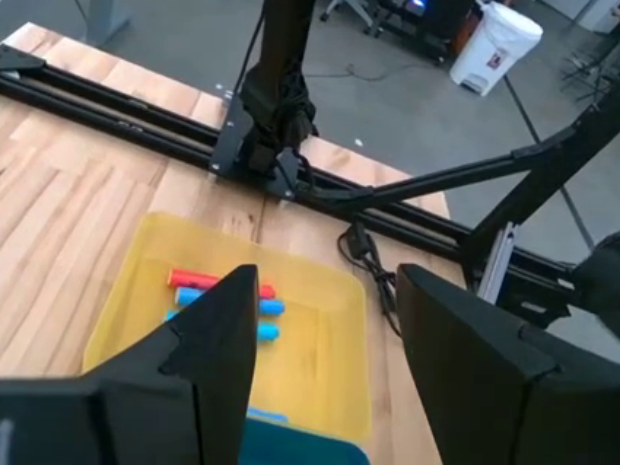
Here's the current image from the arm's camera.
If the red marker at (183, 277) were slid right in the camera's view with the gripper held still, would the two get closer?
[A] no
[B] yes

B

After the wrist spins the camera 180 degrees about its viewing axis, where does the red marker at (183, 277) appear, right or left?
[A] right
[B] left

A

